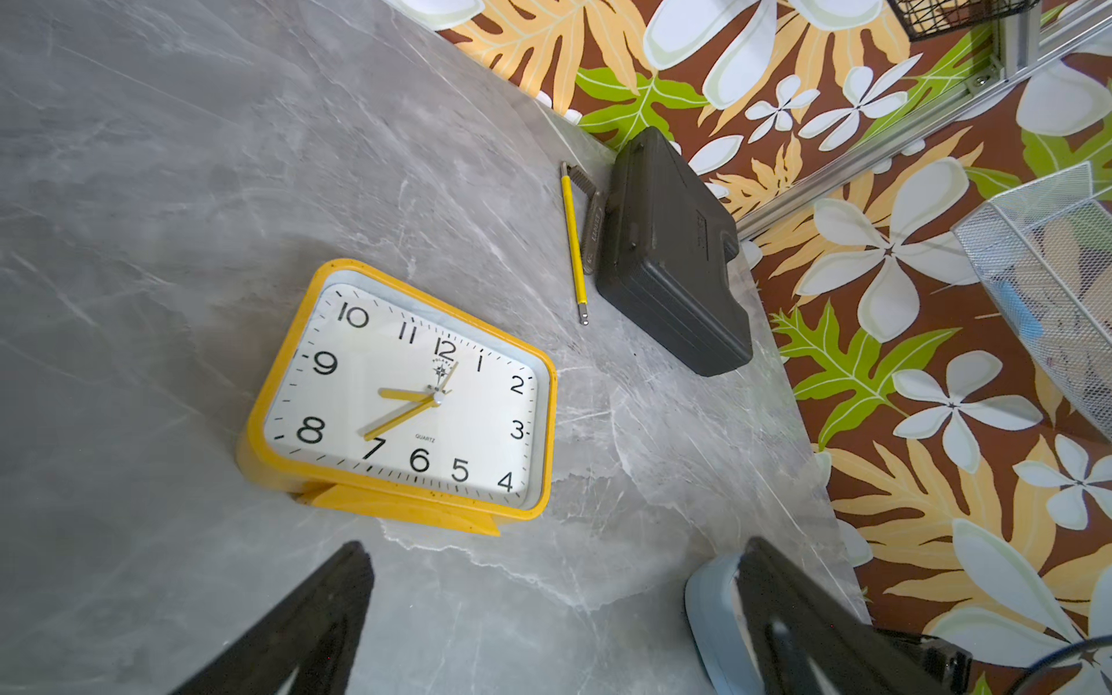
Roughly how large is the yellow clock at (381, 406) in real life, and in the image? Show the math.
Real size ≈ 14.5 cm
Edges: (277, 358), (550, 484)
Apparent size = √((550 - 277)² + (484 - 358)²) = 301 px
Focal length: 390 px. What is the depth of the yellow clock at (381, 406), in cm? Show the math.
Depth = focal length · real size / apparent size = 390 · 14.5 / 301 = 18.8 cm
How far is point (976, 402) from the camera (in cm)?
53.0
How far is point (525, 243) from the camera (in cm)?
34.3
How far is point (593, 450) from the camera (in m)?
0.311
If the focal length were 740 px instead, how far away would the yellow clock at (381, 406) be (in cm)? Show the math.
Depth = focal length · real size / apparent size = 740 · 14.5 / 301 = 35.6 cm
